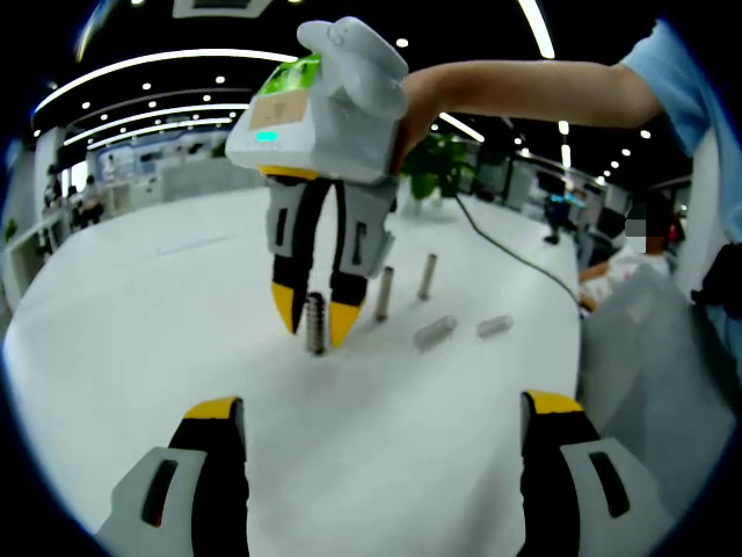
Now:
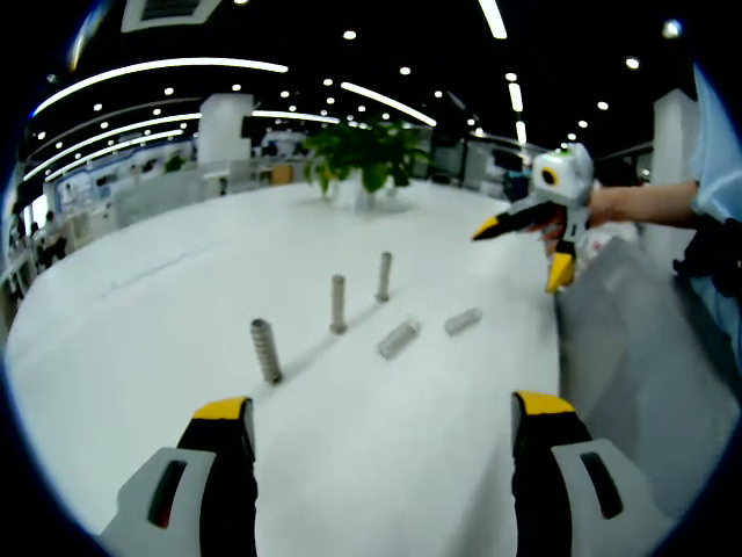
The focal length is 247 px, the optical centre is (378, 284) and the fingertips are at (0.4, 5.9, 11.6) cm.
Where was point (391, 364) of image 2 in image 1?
[424, 357]
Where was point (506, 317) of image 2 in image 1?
[534, 328]
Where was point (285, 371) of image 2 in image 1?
[328, 347]
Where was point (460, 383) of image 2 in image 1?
[486, 383]
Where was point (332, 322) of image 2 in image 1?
[376, 309]
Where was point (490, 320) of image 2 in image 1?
[520, 329]
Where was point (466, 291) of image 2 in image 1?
[501, 300]
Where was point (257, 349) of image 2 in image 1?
[309, 319]
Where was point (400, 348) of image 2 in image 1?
[434, 343]
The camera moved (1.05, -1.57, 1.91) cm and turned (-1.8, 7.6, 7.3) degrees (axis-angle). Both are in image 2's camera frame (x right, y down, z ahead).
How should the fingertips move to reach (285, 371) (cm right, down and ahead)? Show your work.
Match in image 1: (328, 347)
Lens distortion: too large to triangulate
Estimated depth ≈ 18.5 cm
Right of the camera ≈ -7.6 cm
Down from the camera ≈ 7.2 cm
From the fingertips = (right, down, depth) - fingertips = (-7.6, 7.2, 18.5) - (0.4, 5.9, 11.6) = (-8.0, 1.3, 6.9) cm
Would closing now pinch that exact spot? no
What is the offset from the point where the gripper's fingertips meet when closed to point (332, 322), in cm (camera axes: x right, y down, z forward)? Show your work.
Match in image 1: (376, 309)
Lens distortion: small
With the camera's turn undone = (376, 309) rotated by (1.8, -7.6, -7.3) degrees = (346, 304)
Shift in y = 304 - 322 = -18 px
Pixels from centre = 304 - 284 = 20 px
Depth = (focal length * move down - pixels from centre * move ahead) / shift = (247 * (-1.57) - 20 * 1.91) / (-18) = (-387.79 - 38.2) / (-18) = -425.99 / (-18) = 23.7 cm
Right of the camera = (x - centre x) * depth / focal length = (332 - 378) * 23.7 / 247 = -4.4 cm
Down from the camera = (y - centre y) * depth / focal length = (322 - 284) * 23.7 / 247 = 3.6 cm
From the fingertips = (right, down, depth) - fingertips = (-4.4, 3.6, 23.7) - (0.4, 5.9, 11.6) = (-4.8, -2.3, 12.1) cm
Would closing now pinch that exact spot? no
